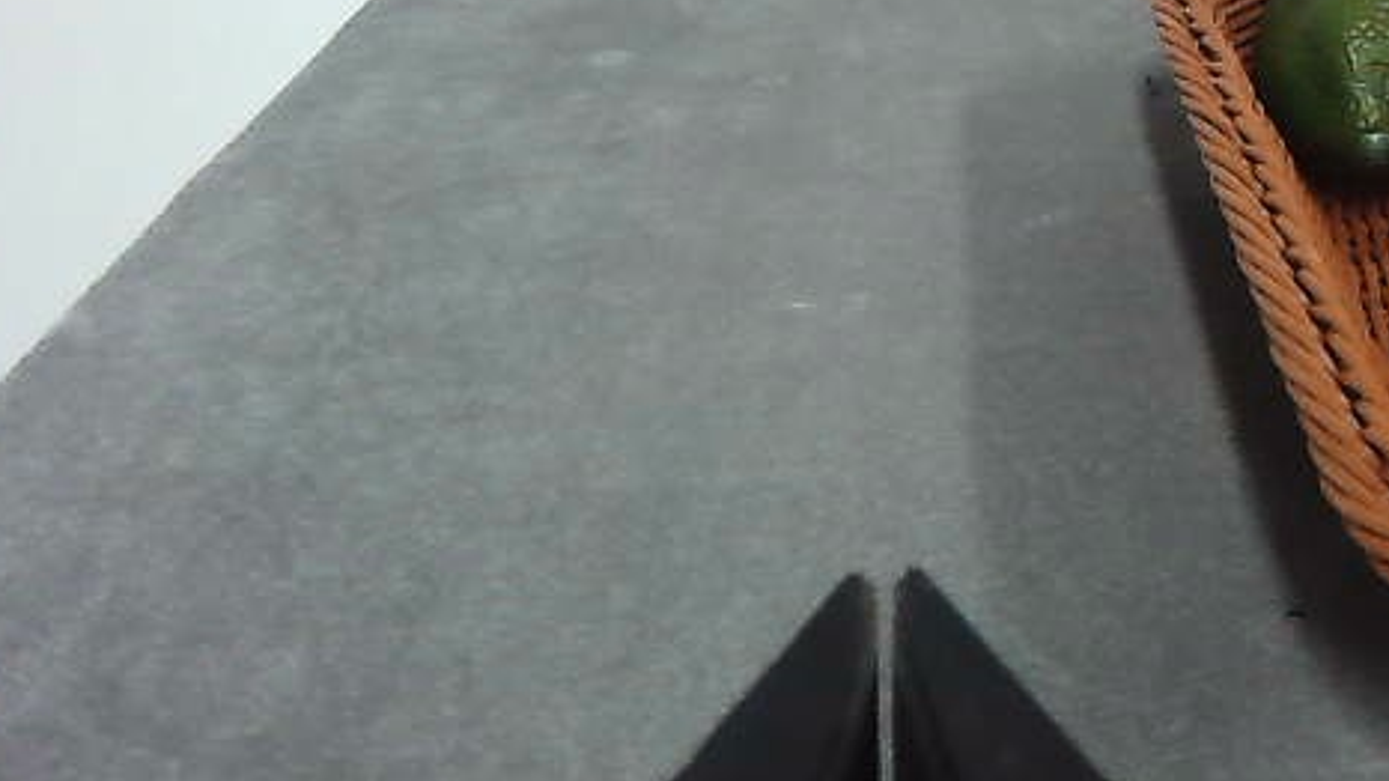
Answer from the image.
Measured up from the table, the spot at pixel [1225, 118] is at 6.0 centimetres.
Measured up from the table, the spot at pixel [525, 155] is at 0.0 centimetres.
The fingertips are 11.4 centimetres off the table.
